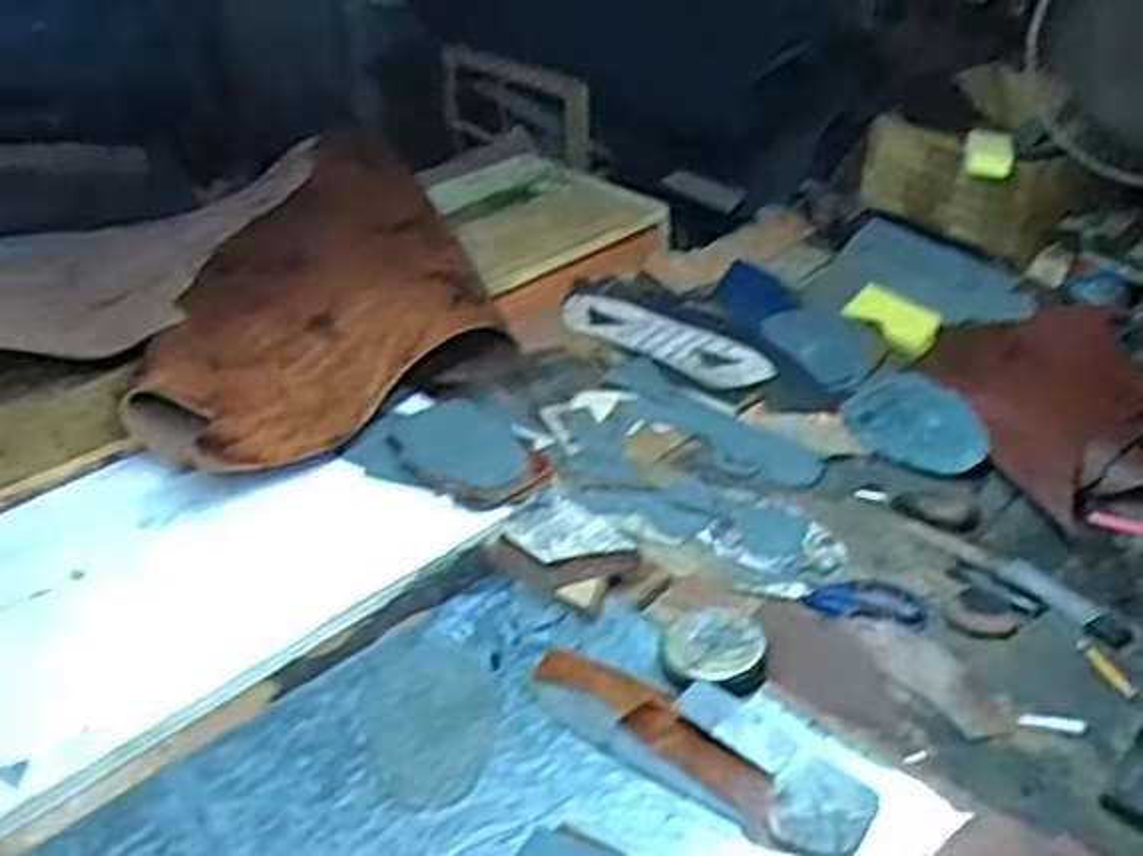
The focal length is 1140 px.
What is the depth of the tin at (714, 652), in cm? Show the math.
Opposite edges: (659, 651), (767, 651)
True size ≈ 7.9 cm
Apparent size = 767 − 659 = 108 px
Depth = focal length × true size ÷ apparent size = 1140 × 7.9 ÷ 108 = 83.4 cm
